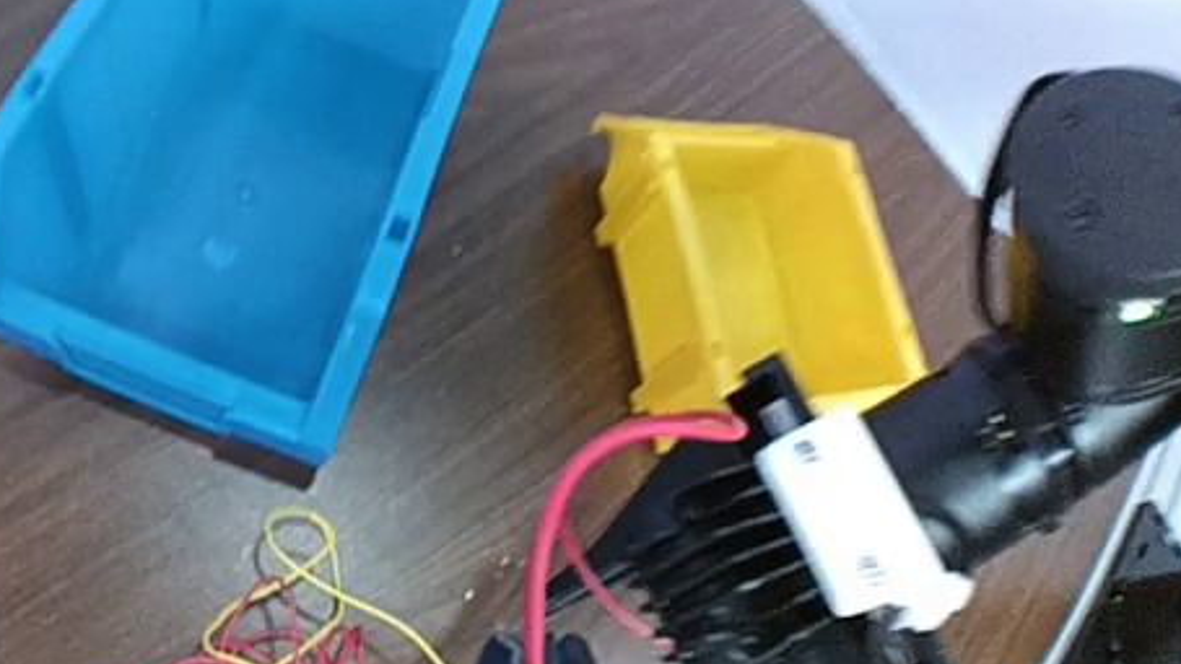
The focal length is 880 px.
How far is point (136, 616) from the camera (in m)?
0.299
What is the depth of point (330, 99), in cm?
43.6
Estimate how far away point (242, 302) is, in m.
0.373
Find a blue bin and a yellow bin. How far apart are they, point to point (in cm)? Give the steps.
Blue bin: at (206, 167), depth ≈ 39.7 cm
Yellow bin: at (743, 232), depth ≈ 48.0 cm
Difference in the image plane ≈ 27.5 cm
Depth difference = 48.0 − 39.7 = 8.3 cm
Distance = √(difference in the image plane² + depth difference²) = √(27.5² + 8.3²) = 28.7 cm
